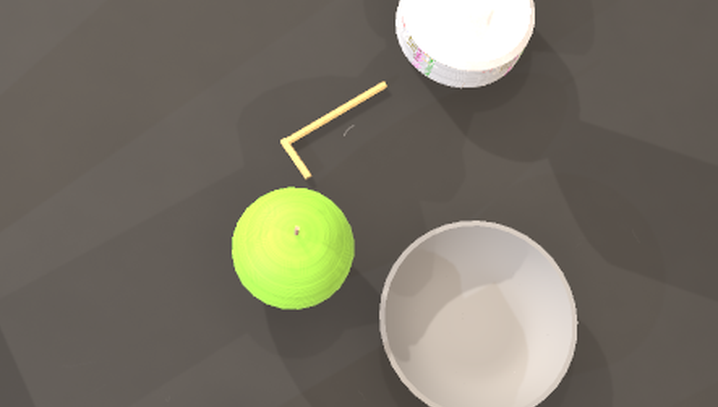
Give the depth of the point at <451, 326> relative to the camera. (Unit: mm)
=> 619 mm
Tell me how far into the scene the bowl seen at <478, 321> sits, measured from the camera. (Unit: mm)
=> 621 mm
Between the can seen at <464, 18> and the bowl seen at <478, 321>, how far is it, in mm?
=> 185 mm
